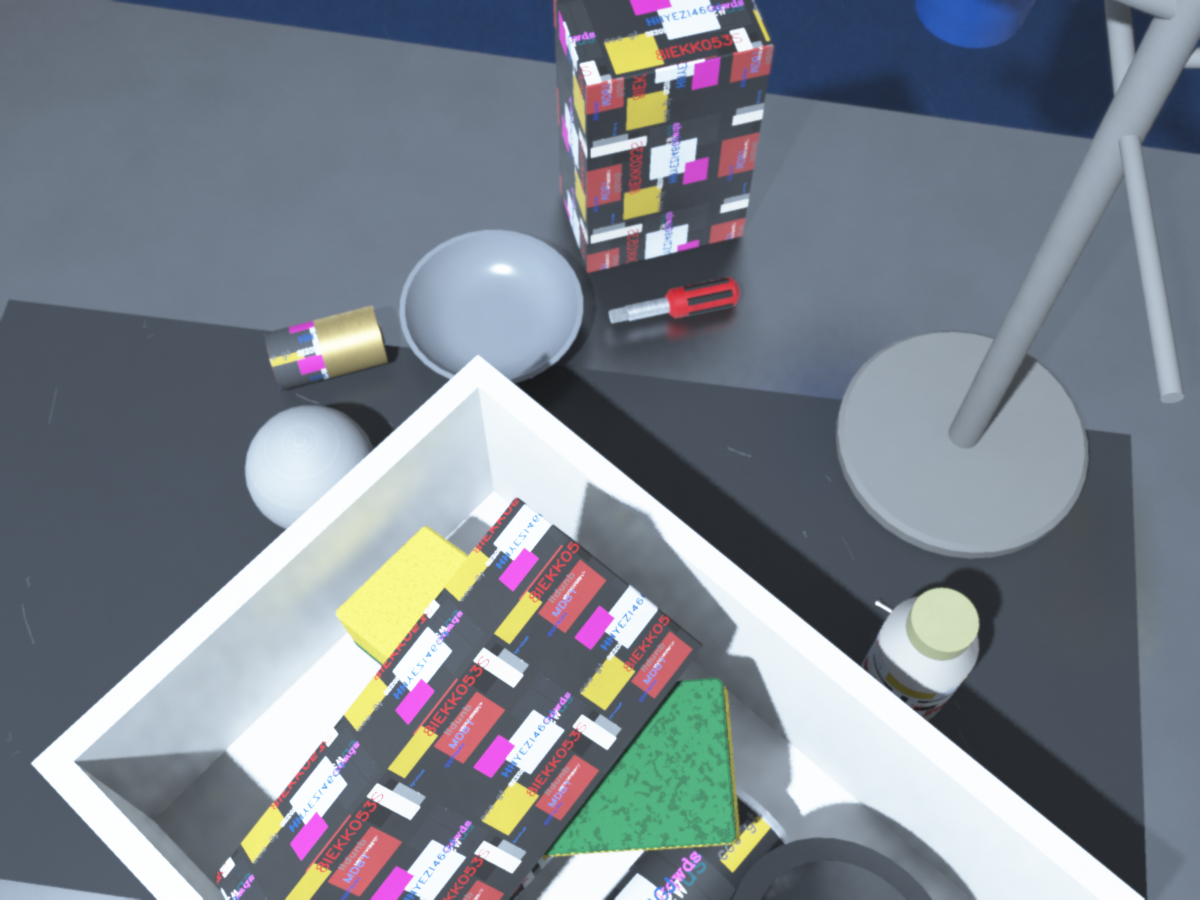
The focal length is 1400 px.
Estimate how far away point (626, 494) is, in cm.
62.8
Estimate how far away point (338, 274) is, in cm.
82.5
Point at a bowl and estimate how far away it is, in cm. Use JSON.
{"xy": [491, 305], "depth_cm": 80.8}
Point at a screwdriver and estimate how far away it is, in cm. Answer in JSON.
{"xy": [685, 301], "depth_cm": 79.8}
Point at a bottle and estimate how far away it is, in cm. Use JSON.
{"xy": [925, 649], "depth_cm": 62.7}
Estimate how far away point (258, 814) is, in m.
0.68
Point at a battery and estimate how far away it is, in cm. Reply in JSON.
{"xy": [326, 348], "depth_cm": 76.4}
